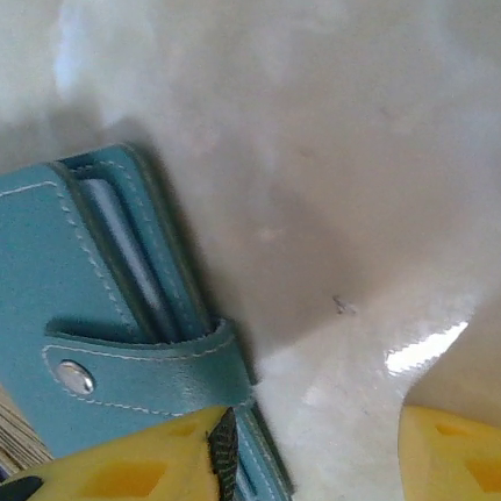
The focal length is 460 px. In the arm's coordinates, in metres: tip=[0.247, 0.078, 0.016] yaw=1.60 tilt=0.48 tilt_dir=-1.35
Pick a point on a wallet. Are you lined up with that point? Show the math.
Wallet: pixel (70, 288)
Spot straight below the gripper: (334, 400)
Offset right in the image ≈ -0.054 m
Offset up in the image ≈ 0.023 m
Image right, in the arm's axes = (cos(yaw), sin(yaw)) = (cos(1.60), sin(1.60)) = (-0.029, 1.000)
Image up, in the arm's axes = (-sin(yaw), cos(yaw)) = (-1.000, -0.029)
Move = offset right × image right + offset up × image up = -0.054 × (-0.029, 1.000) + 0.023 × (-1.000, -0.029) = (-0.021, -0.055) m
New position = tip + move = (0.247, 0.078) + (-0.021, -0.055) = (0.226, 0.023) m
Distance to move = √((-0.021)² + (-0.055)²) = 0.059 m
Lined up (within 0.02 m)? 0.059 ≥ 0.02, so no
